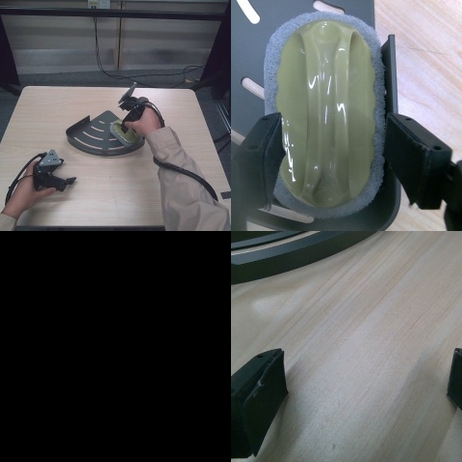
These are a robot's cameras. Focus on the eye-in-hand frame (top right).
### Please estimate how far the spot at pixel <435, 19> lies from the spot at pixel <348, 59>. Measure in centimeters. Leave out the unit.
10.1

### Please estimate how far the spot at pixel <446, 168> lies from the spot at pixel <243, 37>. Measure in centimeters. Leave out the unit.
15.7

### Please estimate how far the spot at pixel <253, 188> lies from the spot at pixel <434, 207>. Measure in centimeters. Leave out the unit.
6.5

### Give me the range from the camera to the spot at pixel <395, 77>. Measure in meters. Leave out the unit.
0.132

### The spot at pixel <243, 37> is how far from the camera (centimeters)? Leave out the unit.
15.2

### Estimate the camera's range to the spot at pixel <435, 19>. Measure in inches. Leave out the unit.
6.8

